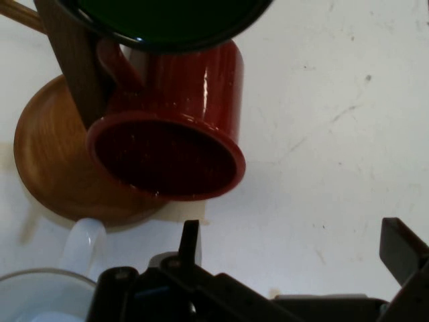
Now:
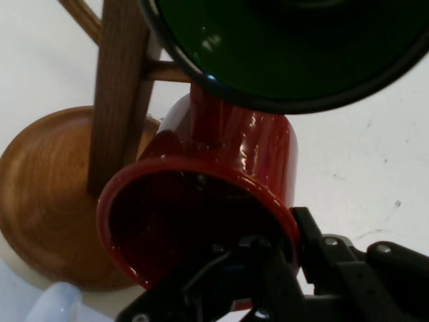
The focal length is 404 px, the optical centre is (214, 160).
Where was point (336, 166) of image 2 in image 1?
[306, 57]
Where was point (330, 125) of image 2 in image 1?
[294, 19]
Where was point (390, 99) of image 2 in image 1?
out of view
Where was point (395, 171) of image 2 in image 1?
[363, 47]
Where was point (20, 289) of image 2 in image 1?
[58, 231]
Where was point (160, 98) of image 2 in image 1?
hidden
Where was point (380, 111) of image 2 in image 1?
out of view
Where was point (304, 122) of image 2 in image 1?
[269, 22]
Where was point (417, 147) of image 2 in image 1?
[382, 17]
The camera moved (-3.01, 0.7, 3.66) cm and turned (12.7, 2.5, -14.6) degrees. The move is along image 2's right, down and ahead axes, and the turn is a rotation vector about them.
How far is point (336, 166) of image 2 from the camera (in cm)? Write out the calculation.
Same point in image 1: (306, 57)
Lens distortion: small
With the camera's turn undone = (306, 57) rotated by (-12.7, -2.5, 14.6) degrees = (297, 171)
Parallax in x = 297 - 336 = -39 px
Pixels from centre = 297 - 214 = 83 px
Depth = (focal length * move right - pixels from centre * move ahead) / parallax = (404 * (-3.01) - 83 * 3.66) / (-39) = (-1216.04 - 303.78) / (-39) = -1519.82 / (-39) = 39.0 cm
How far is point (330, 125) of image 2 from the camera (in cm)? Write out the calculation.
Same point in image 1: (294, 19)
Lens distortion: small
With the camera's turn undone = (294, 19) rotated by (-12.7, -2.5, 14.6) degrees = (293, 134)
Parallax in x = 293 - 330 = -37 px
Pixels from centre = 293 - 214 = 79 px
Depth = (focal length * move right - pixels from centre * move ahead) / parallax = (404 * (-3.01) - 79 * 3.66) / (-37) = (-1216.04 - 289.14) / (-37) = -1505.18 / (-37) = 40.7 cm
